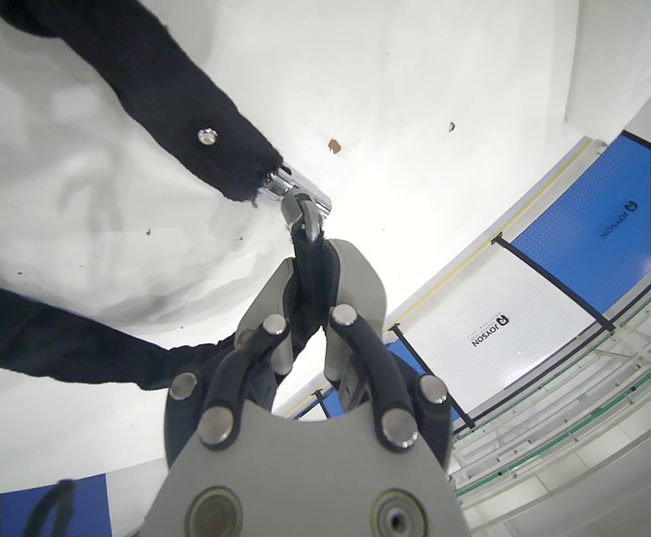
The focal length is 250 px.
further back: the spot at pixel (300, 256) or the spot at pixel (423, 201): the spot at pixel (423, 201)
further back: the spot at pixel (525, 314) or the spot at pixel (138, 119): the spot at pixel (525, 314)
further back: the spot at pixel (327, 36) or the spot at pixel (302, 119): the spot at pixel (302, 119)
